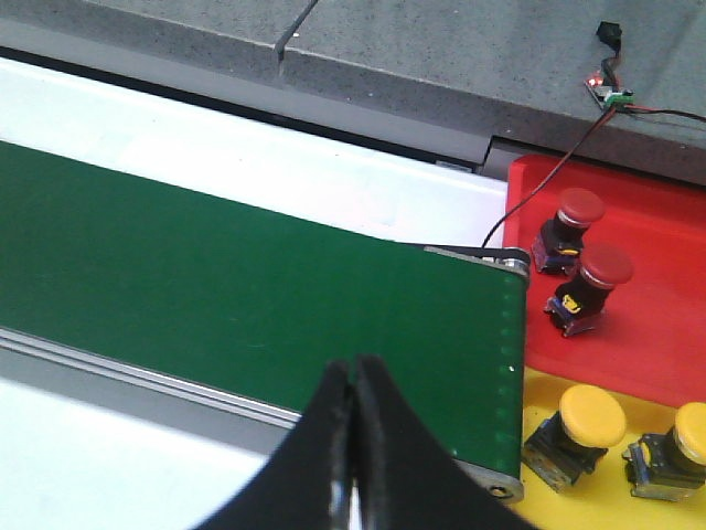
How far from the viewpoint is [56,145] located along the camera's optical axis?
541 millimetres

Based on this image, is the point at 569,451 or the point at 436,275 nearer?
the point at 569,451

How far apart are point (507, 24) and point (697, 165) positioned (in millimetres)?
246

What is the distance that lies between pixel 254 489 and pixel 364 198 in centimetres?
47.5

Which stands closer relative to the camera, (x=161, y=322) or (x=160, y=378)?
(x=160, y=378)

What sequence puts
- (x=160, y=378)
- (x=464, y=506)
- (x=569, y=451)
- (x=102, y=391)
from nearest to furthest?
(x=464, y=506) < (x=160, y=378) < (x=569, y=451) < (x=102, y=391)

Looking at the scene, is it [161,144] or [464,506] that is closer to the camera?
[464,506]

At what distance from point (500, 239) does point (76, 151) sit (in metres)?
0.42

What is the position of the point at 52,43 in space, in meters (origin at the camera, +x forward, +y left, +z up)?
(0.600, 0.325, 0.228)

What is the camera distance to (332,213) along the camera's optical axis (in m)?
0.52

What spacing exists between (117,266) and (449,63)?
1.189 ft

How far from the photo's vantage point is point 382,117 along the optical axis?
0.56 metres

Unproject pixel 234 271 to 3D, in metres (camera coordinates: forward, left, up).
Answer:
(0.369, 0.078, -0.013)

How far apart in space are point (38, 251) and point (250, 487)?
0.35 m

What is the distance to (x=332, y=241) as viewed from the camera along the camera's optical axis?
39.4 cm

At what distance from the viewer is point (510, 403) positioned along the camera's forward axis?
1.066 feet

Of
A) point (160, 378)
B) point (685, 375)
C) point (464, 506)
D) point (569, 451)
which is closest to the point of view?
point (464, 506)

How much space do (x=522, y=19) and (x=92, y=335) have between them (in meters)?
0.55

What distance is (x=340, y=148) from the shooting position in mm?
584

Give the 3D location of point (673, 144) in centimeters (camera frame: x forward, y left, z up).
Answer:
(48.9, -28.9, 9.6)

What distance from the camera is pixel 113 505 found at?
1.081 ft

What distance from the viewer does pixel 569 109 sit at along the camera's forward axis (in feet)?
1.65

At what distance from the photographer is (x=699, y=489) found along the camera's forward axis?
37.5 cm
